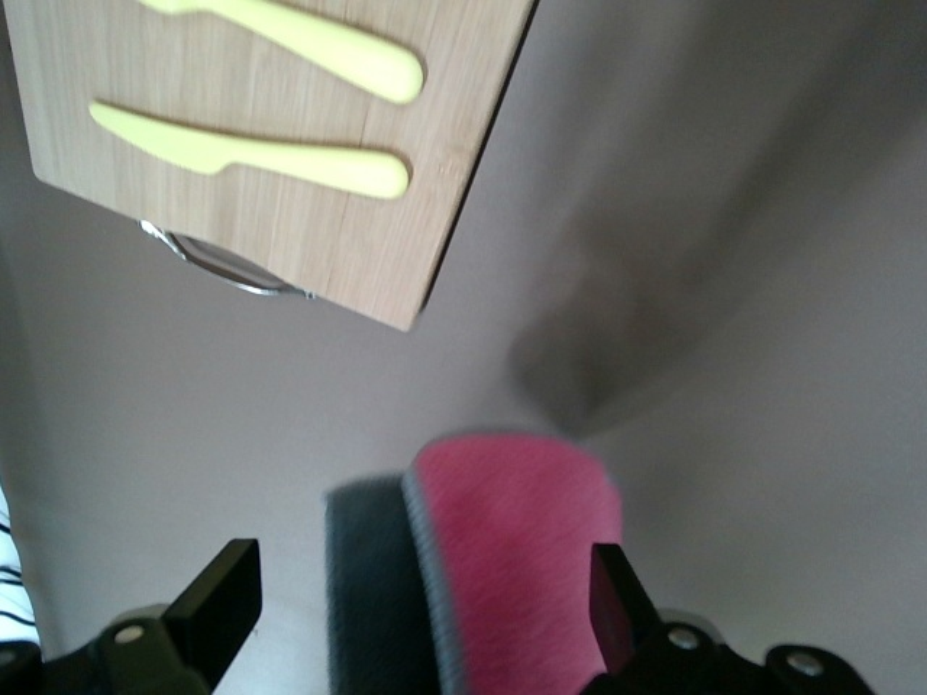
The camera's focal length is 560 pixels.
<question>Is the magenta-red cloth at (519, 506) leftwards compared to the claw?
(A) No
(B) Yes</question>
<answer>A</answer>
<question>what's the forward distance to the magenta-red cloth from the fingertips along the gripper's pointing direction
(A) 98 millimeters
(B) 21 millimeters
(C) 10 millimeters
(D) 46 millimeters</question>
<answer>D</answer>
